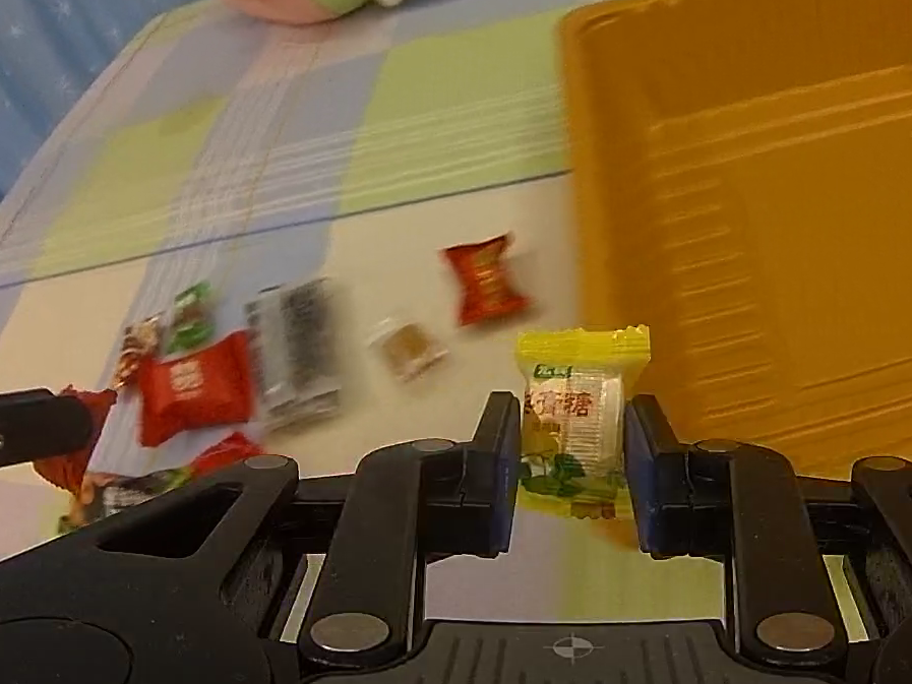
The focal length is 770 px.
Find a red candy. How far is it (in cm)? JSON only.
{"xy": [487, 281], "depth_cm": 34.0}
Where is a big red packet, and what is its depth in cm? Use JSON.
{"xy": [194, 385], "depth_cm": 33.0}
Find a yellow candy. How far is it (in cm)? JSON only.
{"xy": [580, 411], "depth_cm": 14.1}
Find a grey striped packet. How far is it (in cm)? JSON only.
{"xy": [294, 348], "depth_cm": 33.6}
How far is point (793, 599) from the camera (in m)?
0.06
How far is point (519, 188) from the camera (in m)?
0.40
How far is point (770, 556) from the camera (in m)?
0.07
